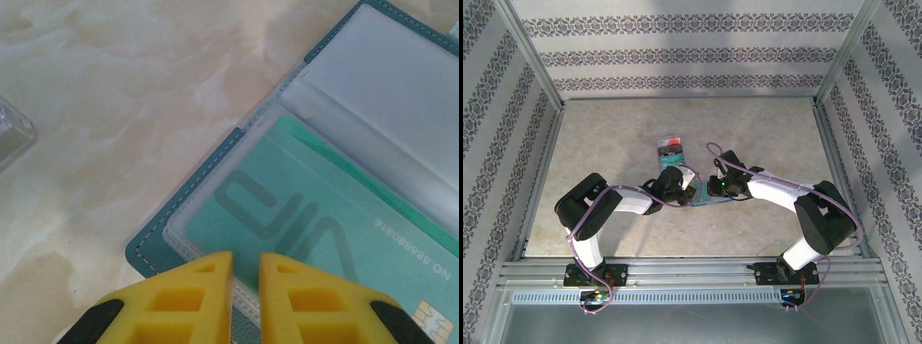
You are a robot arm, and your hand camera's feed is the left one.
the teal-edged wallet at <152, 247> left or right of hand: left
